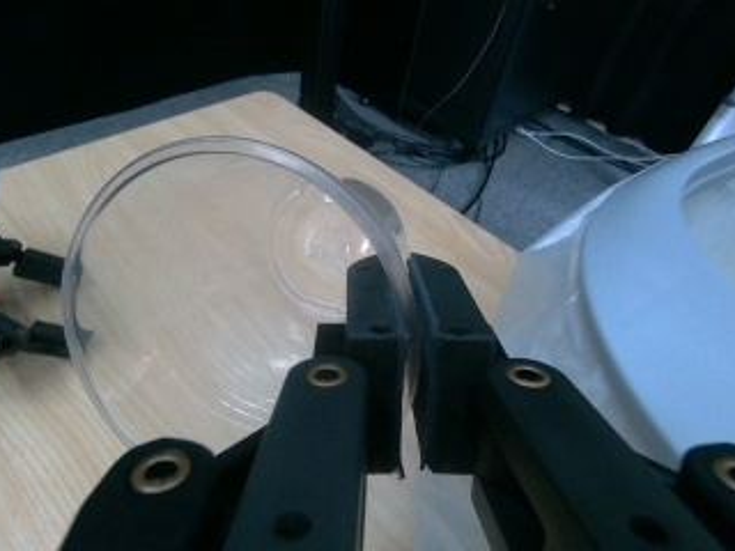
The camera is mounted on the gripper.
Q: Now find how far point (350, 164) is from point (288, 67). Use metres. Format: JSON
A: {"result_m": 1.18}
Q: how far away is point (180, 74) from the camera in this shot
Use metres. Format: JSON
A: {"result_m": 1.35}
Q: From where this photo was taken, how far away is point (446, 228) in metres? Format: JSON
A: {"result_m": 0.50}
